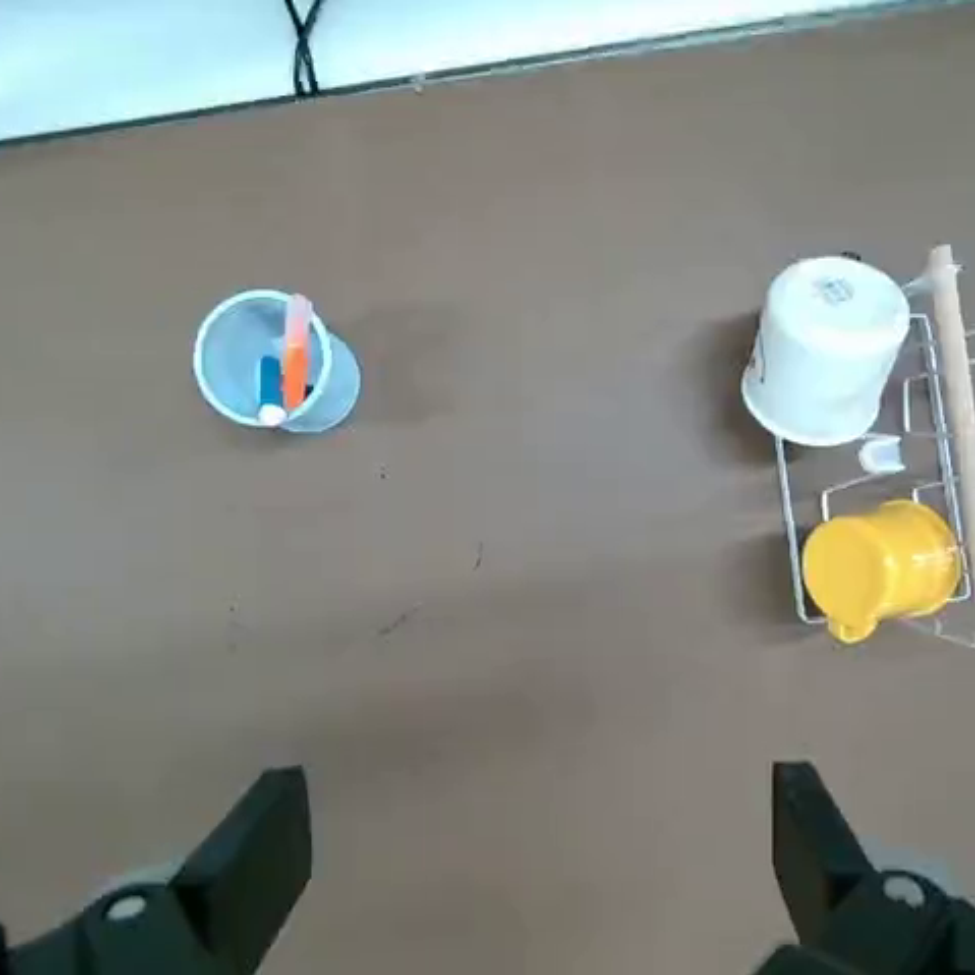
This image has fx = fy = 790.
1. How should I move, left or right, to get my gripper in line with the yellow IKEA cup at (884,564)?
Right
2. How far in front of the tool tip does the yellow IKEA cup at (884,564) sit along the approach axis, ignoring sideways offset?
30.6 cm
